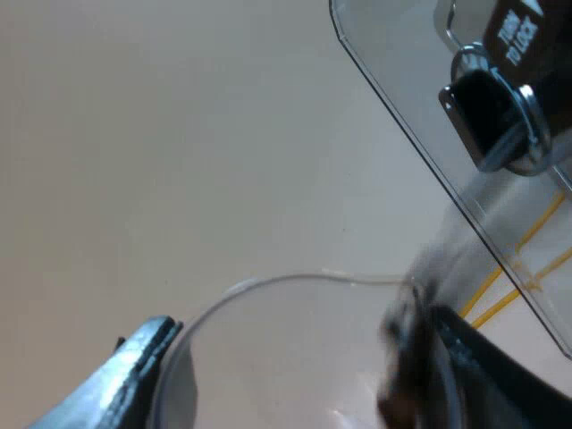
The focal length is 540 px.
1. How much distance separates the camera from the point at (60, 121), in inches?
27.5 inches
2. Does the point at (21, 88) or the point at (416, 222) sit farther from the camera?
the point at (416, 222)
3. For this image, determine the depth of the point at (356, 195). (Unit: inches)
30.9 inches
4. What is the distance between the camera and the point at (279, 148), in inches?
29.9 inches
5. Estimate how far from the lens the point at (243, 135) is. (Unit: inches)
29.4 inches
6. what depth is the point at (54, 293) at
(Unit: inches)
28.4 inches
